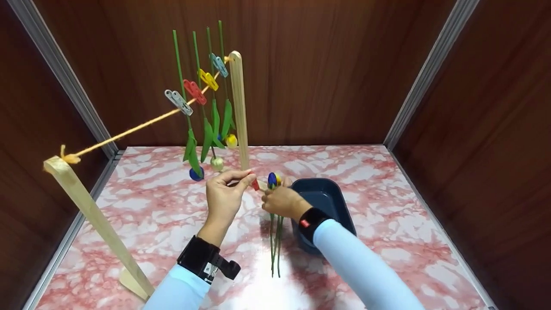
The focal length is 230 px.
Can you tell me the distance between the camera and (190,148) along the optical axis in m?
0.47

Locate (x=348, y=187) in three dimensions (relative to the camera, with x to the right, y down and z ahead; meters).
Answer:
(0.285, 0.112, 0.832)

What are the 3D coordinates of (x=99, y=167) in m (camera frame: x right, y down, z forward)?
(-0.664, 0.039, 0.874)

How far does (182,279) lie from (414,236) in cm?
67.8

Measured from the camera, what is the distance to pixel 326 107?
90.4 cm

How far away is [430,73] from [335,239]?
28.64 inches

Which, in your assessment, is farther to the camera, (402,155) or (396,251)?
(402,155)

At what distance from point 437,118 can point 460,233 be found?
39.1 centimetres

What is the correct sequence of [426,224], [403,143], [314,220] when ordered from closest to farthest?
[314,220] < [426,224] < [403,143]

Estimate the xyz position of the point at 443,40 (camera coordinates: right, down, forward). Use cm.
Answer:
(55.8, -37.7, 73.5)

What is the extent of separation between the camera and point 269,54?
736 mm

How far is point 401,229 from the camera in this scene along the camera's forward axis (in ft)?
2.36

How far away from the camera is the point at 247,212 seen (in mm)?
733

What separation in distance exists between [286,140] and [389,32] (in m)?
0.53

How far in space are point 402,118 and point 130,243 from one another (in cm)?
107.5

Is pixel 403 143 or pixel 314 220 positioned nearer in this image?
pixel 314 220

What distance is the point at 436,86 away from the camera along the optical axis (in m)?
0.80

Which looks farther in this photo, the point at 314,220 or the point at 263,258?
the point at 263,258

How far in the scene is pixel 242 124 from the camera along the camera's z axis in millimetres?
622

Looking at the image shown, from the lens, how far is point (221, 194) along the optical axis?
1.469 feet

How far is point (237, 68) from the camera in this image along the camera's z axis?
0.50m

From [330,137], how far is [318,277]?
596 millimetres

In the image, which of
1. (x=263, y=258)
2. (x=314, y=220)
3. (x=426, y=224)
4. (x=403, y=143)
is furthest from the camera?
(x=403, y=143)
